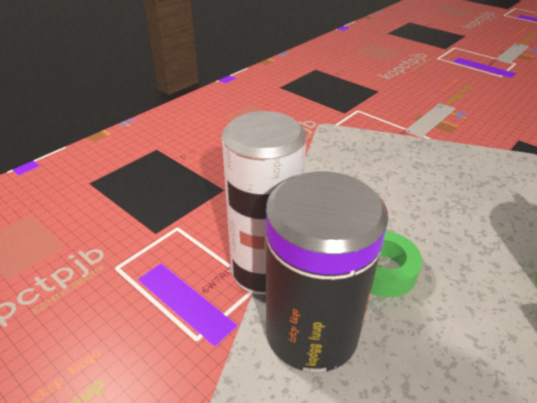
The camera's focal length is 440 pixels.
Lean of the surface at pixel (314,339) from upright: 0°
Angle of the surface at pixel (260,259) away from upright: 0°
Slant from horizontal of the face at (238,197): 90°
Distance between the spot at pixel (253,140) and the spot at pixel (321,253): 8.5 centimetres
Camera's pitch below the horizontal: 40°
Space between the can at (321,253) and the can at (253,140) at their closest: 0.7 centimetres
